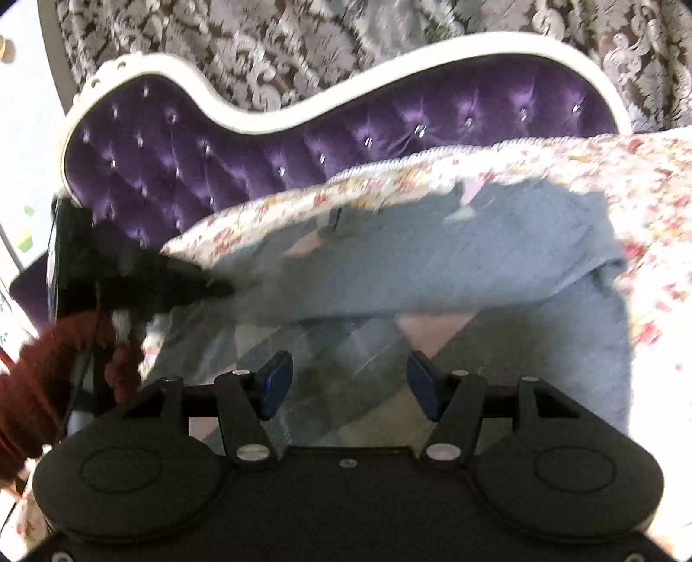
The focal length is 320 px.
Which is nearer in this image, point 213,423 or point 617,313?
point 617,313

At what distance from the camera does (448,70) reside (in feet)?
1.38

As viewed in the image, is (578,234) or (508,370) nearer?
(508,370)

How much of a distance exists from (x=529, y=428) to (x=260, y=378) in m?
0.08

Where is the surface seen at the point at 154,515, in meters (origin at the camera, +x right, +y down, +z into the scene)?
(-0.031, 0.037, 0.034)

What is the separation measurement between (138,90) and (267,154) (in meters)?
0.39

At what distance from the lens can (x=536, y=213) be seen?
0.24 m

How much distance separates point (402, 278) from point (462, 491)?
19.7cm

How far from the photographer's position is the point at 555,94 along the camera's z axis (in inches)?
14.52

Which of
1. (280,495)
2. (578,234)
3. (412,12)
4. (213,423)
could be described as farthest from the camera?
(412,12)

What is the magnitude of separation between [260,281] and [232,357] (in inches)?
3.96

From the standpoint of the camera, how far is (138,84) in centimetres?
53.7

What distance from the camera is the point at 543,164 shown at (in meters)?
0.33

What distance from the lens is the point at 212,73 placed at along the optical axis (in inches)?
22.51

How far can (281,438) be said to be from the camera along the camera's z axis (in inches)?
6.09

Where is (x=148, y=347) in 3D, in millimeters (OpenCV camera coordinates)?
(-223, 69, 304)

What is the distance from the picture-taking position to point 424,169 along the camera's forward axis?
1.339 ft

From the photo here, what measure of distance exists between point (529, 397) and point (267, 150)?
24.93 inches

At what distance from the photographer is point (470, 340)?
17.0cm

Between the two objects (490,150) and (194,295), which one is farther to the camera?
(490,150)

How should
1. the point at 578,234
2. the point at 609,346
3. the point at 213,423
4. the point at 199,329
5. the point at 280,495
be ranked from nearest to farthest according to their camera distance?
the point at 280,495 < the point at 609,346 < the point at 213,423 < the point at 578,234 < the point at 199,329

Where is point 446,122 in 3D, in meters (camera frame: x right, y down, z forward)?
(0.153, -0.260, 0.455)

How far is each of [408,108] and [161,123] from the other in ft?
1.76
